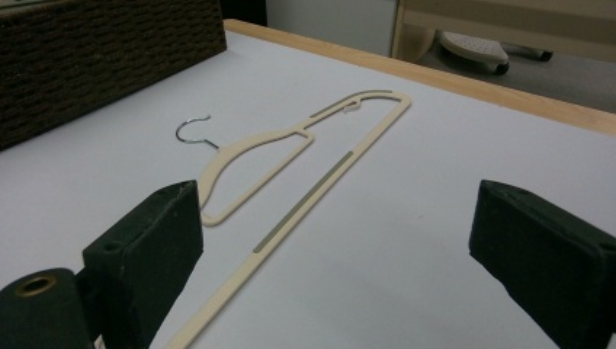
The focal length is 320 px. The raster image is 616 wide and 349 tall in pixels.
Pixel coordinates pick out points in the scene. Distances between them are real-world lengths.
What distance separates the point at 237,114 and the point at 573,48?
4.299 feet

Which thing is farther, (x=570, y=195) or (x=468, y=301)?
(x=570, y=195)

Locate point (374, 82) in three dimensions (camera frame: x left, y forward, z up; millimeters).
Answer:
(-93, 441, 128)

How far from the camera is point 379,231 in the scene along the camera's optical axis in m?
0.260

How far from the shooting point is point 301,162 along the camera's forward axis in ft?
1.069

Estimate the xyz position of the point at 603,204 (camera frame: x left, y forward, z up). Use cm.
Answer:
(-25.6, 27.1, -2.6)

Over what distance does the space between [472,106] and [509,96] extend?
0.297ft

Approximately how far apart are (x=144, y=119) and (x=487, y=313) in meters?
0.407

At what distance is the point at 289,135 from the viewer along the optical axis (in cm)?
36.0

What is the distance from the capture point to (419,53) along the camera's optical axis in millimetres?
1774

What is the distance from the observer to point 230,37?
58.5cm

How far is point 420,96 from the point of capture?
1.342 feet

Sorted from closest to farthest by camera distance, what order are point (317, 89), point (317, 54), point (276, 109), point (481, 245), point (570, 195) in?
point (481, 245) < point (570, 195) < point (276, 109) < point (317, 89) < point (317, 54)

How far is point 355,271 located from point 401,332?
5.1 centimetres

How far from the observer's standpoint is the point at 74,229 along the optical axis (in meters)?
0.273

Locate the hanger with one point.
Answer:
(291, 146)

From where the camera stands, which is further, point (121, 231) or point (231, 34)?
point (231, 34)

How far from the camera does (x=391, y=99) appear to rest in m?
0.407
